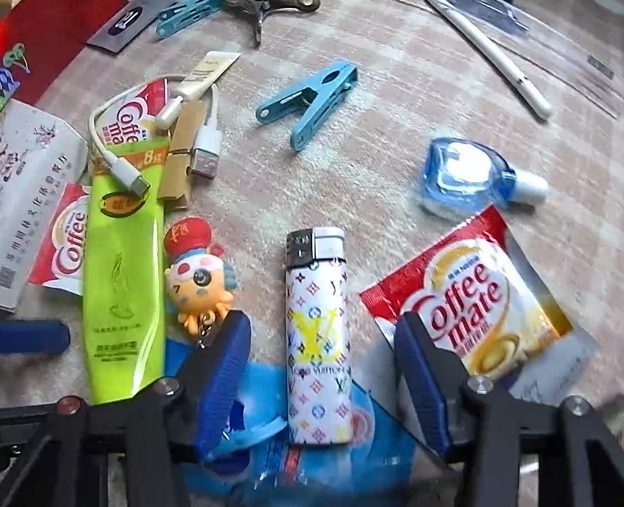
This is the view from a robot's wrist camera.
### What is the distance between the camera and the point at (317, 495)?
11.1 cm.

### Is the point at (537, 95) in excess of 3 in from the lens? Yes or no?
Yes

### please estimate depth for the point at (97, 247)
It's about 14.5 cm away.

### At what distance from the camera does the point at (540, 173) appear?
13.6 cm, roughly.

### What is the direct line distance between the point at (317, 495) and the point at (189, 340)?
Somewhere around 8.3 cm.

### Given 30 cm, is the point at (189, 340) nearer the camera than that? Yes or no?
Yes

